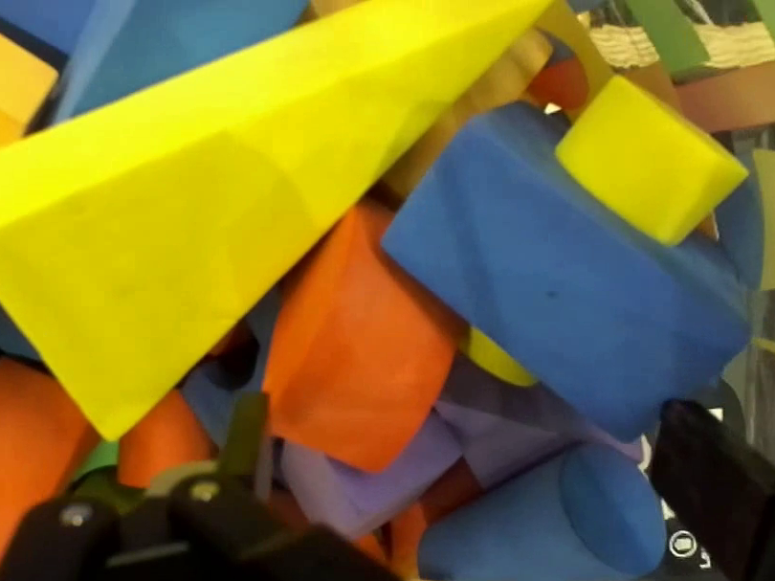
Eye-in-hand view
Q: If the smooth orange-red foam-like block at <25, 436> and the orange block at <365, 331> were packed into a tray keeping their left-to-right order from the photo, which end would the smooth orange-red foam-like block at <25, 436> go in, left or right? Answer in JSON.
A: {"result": "left"}
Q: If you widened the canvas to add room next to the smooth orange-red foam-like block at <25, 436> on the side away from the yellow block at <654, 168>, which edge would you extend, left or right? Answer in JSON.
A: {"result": "left"}
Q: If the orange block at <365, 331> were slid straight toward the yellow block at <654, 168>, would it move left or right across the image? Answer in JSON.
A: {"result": "right"}
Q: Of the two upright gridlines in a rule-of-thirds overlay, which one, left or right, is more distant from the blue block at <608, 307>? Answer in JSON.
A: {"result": "left"}
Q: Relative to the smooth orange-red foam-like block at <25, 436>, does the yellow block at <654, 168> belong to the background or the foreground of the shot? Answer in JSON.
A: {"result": "the foreground"}
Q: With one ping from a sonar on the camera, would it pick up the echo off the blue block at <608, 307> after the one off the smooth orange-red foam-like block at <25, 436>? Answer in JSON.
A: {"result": "no"}
